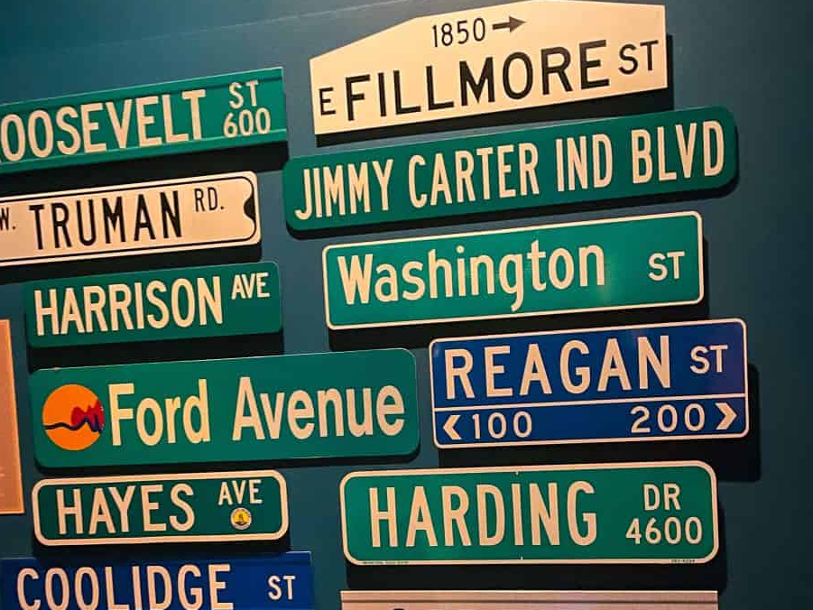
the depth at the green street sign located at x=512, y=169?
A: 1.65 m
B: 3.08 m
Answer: B
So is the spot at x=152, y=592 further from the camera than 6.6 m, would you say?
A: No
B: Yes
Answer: A
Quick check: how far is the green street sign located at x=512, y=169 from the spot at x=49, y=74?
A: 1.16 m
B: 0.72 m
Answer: A
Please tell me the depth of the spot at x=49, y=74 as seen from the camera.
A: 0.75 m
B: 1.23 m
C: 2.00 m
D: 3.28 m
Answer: D
